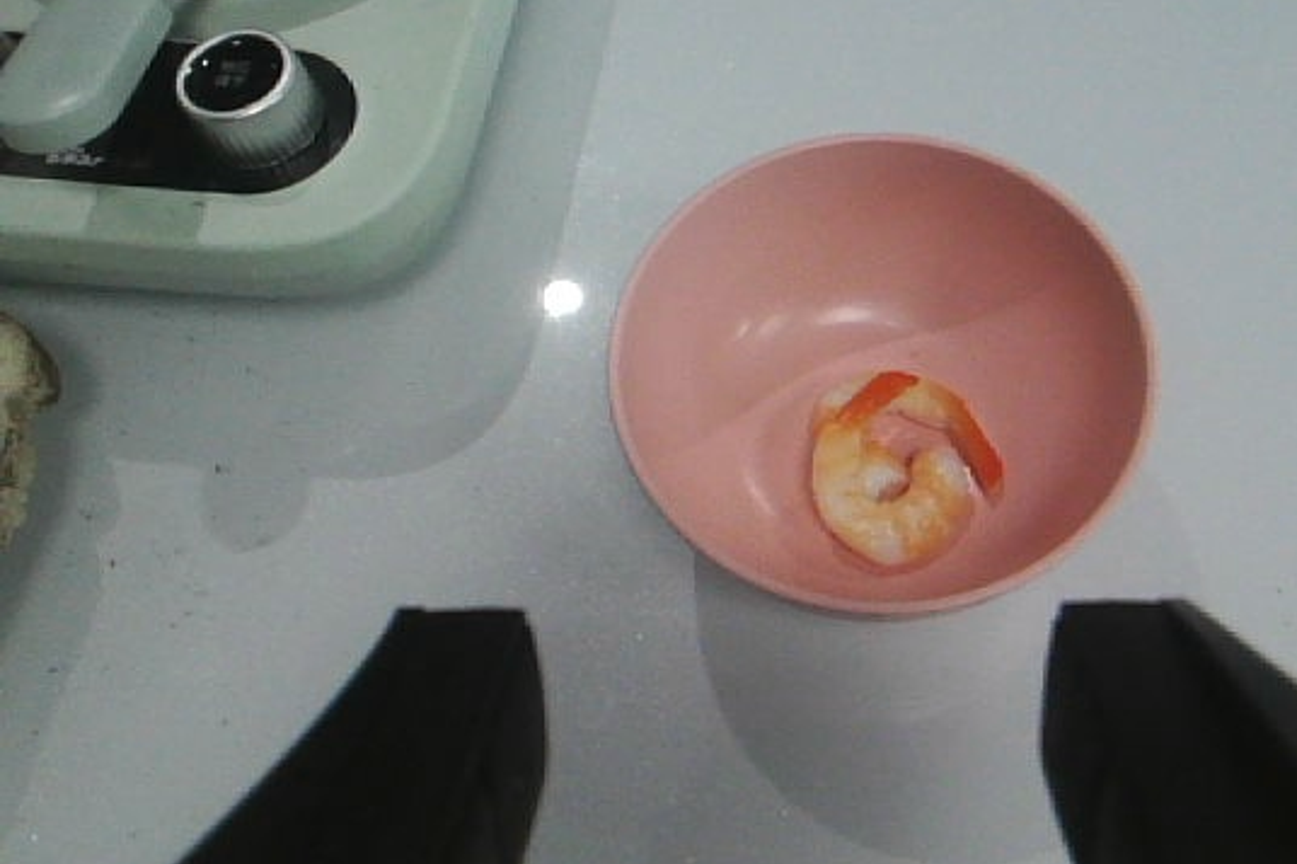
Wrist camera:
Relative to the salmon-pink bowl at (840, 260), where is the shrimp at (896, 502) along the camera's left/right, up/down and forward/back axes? 13 millimeters right; 67 millimeters down; 23 millimeters back
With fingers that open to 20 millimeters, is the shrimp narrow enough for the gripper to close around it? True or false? False
